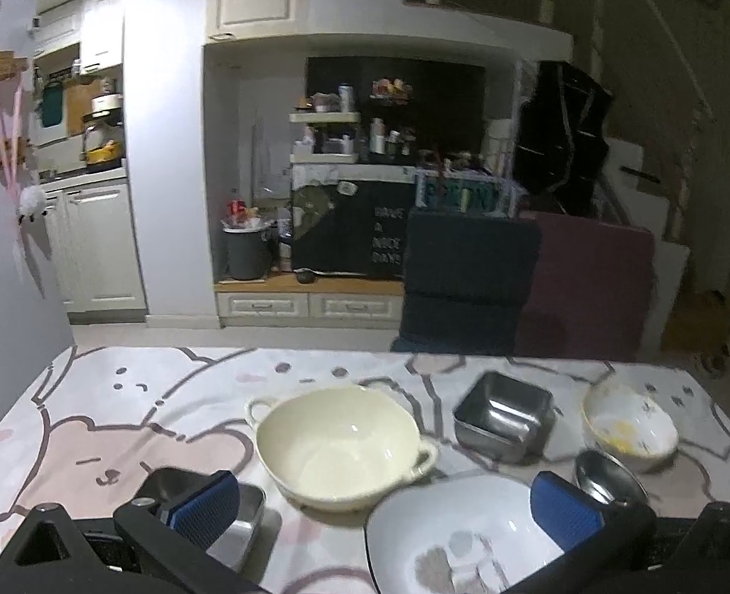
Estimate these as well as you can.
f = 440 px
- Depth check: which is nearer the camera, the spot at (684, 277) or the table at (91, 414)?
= table at (91, 414)
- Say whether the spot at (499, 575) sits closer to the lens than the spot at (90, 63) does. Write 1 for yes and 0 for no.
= 1
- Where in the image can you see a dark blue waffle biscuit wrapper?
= Not in frame.
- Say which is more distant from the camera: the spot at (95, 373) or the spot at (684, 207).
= spot at (684, 207)
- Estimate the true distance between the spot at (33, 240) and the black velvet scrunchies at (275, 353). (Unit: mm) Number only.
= No black velvet scrunchies in view.
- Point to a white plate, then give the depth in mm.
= (457, 538), 388 millimeters
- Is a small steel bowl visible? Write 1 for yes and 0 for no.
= 1
